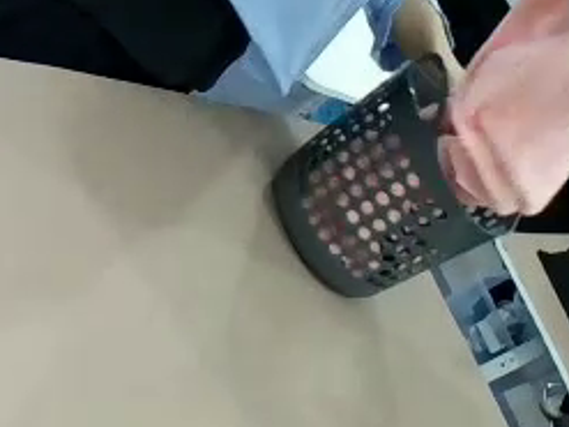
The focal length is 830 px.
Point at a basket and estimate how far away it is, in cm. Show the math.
Position in the image: (369, 206)
Edges: (347, 116), (423, 271)
Span in pixels = √((423 - 347)² + (271 - 116)²) = 173 px
Actual span ≈ 18.5 cm
Distance from the camera = focal length × actual span / span in pixels = 830 × 18.5 / 173 = 88.8 cm
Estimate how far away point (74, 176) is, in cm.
67.2
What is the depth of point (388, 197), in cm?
83.6
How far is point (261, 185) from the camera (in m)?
0.927
